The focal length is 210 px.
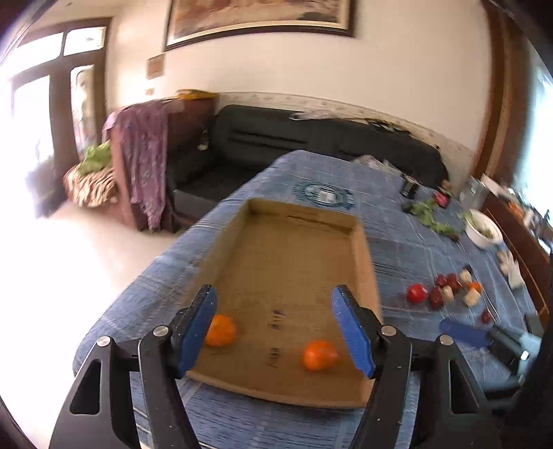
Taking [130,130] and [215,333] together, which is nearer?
[215,333]

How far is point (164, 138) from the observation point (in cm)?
115.2

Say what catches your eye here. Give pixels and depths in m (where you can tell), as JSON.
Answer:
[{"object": "bed", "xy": [397, 214], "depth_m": 0.469}, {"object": "tray", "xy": [363, 256], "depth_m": 0.298}, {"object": "sofa", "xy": [311, 138], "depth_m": 1.341}, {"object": "tomato", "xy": [416, 293], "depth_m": 0.250}, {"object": "bowl", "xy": [484, 233]}]

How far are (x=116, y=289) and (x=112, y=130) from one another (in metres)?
0.984

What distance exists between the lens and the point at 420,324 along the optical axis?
228mm

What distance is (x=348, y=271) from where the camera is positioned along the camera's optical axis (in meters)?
0.304

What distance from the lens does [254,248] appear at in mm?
324

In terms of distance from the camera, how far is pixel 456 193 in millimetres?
1306

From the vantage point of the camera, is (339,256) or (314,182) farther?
(314,182)

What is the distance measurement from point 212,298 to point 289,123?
149.6 centimetres

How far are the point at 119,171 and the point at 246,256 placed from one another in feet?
4.449

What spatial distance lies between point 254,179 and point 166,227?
46.69 inches

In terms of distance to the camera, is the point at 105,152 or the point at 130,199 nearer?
the point at 130,199

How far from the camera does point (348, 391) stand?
0.162m

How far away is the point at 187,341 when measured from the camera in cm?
7.3

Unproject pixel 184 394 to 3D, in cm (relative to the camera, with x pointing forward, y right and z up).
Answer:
(13.9, -8.3, -14.8)

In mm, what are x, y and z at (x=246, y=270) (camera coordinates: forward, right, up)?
(286, -38, -52)

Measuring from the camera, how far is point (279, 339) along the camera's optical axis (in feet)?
0.685
